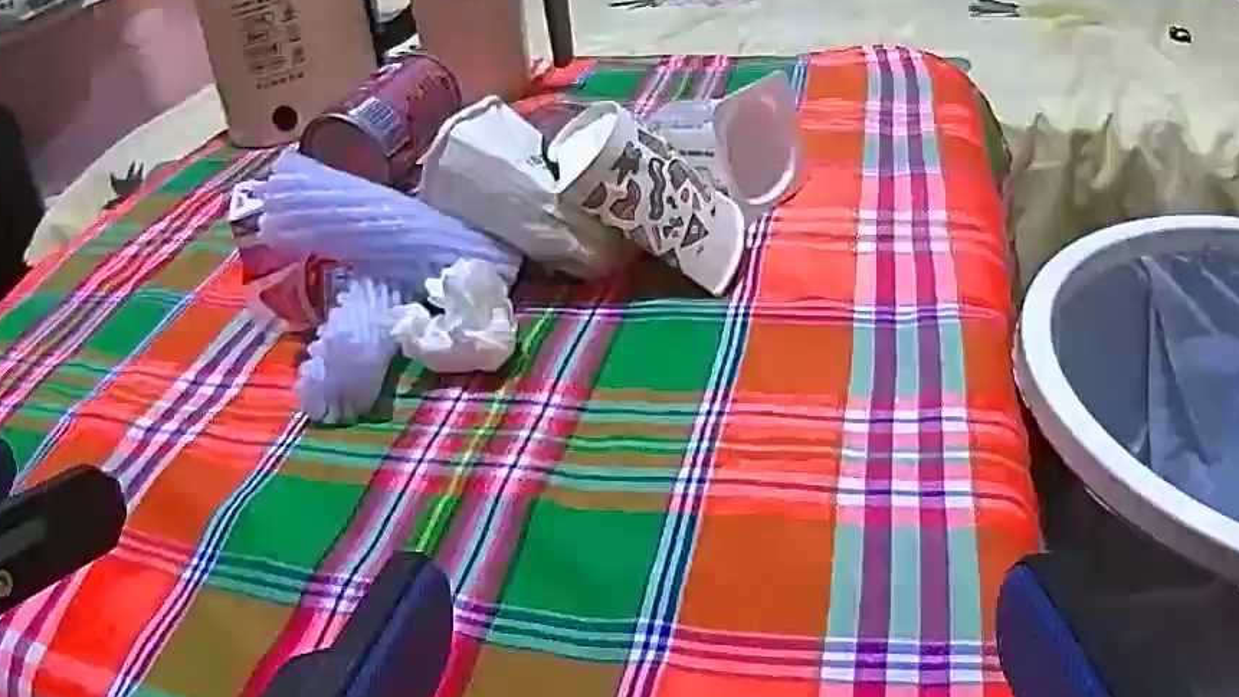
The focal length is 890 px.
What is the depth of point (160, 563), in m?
0.26
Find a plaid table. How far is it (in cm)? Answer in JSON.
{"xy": [711, 539], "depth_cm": 26.3}
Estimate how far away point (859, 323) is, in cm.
35.1
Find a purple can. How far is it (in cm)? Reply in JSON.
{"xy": [380, 121], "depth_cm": 38.8}
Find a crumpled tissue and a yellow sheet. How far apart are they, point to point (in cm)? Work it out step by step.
Crumpled tissue: at (459, 316), depth ≈ 32.4 cm
Yellow sheet: at (1172, 64), depth ≈ 81.4 cm
Offset across the image ≈ 64.8 cm
Depth offset = 81.4 − 32.4 = 49.0 cm
Distance = √(offset across the image² + depth offset²) = √(64.8² + 49.0²) = 81.2 cm
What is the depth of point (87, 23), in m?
1.01
